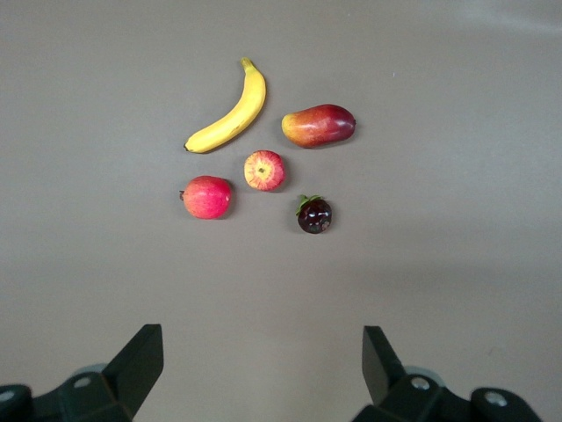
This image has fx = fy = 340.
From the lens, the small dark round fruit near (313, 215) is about 56.7 cm away.
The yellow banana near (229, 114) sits 57.8 cm from the camera.
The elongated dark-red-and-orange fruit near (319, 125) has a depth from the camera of 54.9 cm.
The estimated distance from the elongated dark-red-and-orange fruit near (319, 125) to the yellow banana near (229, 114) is 15.4 cm.
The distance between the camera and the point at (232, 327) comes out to 64.9 cm.
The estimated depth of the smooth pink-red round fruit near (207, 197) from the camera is 56.4 cm.
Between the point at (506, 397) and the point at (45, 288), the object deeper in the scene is the point at (45, 288).
